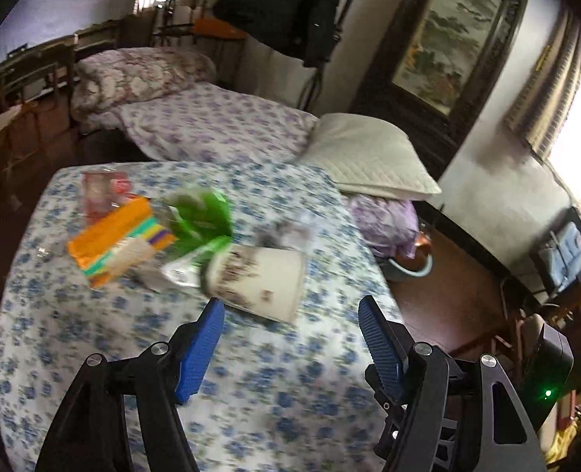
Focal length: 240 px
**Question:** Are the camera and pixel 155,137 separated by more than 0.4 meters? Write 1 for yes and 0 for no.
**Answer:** 1

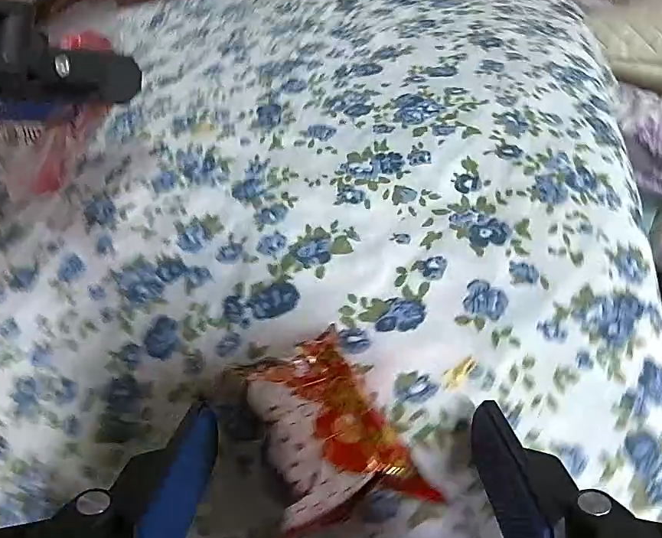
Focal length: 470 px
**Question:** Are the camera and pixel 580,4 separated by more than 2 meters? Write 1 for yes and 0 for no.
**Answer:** 0

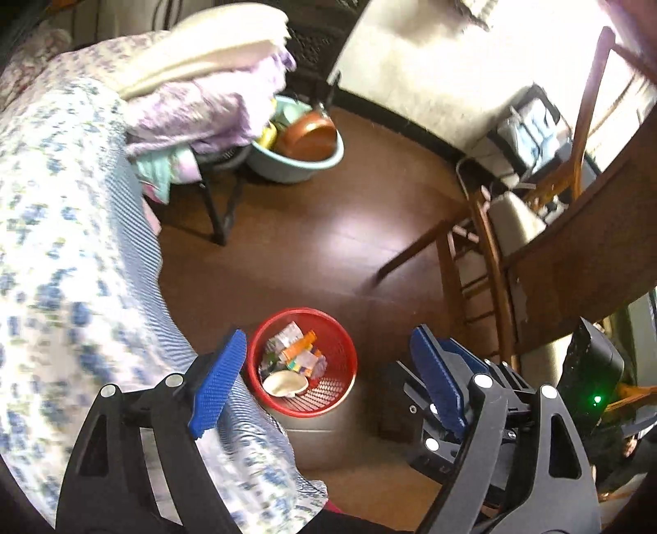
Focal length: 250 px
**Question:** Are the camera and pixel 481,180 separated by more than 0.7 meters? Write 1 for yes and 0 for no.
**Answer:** 1

